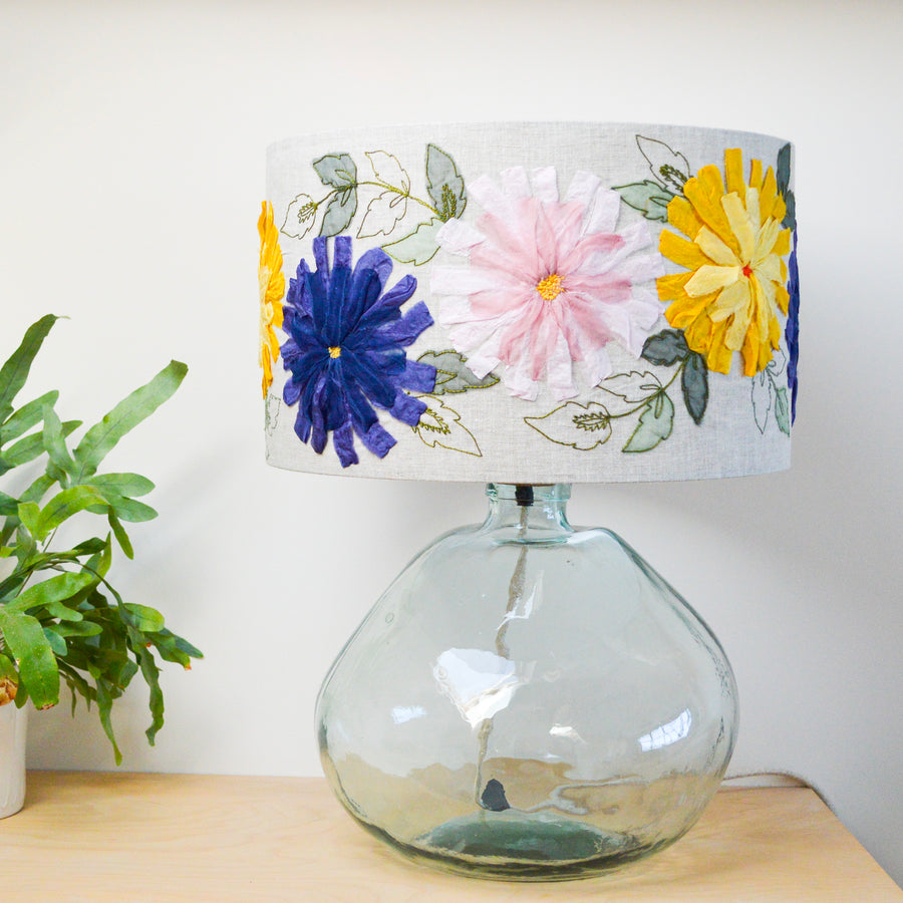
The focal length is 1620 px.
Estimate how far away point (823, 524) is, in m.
1.431
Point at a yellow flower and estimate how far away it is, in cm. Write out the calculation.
Pixel: (727, 265)
Opposite edges: (727, 151), (727, 371)
Size in the image = 371 - 151 = 220 px
Actual size: about 14.3 cm
Distance from the camera = focal length * actual size / size in the image = 1620 * 14.3 / 220 = 105.3 cm
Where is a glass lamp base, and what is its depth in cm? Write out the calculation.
Pixel: (528, 701)
Opposite edges: (320, 722), (732, 683)
Size in the image = sqrt((732 - 320)^2 + (722 - 683)^2) = 414 px
Actual size: about 29.8 cm
Distance from the camera = focal length * actual size / size in the image = 1620 * 29.8 / 414 = 116.6 cm
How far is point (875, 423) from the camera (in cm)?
142.4
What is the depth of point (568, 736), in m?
1.143
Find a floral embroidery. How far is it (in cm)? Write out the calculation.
Pixel: (545, 281)
Opposite edges: (535, 171), (559, 397)
Size in the image = sqrt((559 - 535)^2 + (397 - 171)^2) = 227 px
Actual size: about 14.2 cm
Distance from the camera = focal length * actual size / size in the image = 1620 * 14.2 / 227 = 101.3 cm
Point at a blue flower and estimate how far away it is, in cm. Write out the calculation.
Pixel: (351, 350)
Opposite edges: (345, 236), (355, 463)
Size in the image = sqrt((355 - 345)^2 + (463 - 236)^2) = 227 px
Actual size: about 14.8 cm
Distance from the camera = focal length * actual size / size in the image = 1620 * 14.8 / 227 = 105.6 cm
